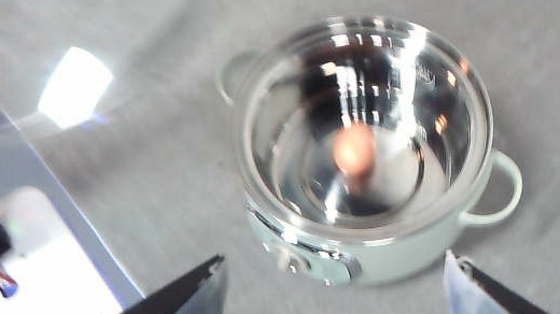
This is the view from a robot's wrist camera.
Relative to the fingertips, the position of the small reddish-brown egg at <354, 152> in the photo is higher.
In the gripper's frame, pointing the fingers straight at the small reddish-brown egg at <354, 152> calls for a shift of 10 millimeters to the right and 80 millimeters down.
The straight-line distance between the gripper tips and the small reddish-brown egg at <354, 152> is 345 millimeters.
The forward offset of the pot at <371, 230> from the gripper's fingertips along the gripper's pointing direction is 233 millimeters.
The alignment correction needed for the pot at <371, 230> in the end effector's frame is 21 millimeters to the right and 112 millimeters down.
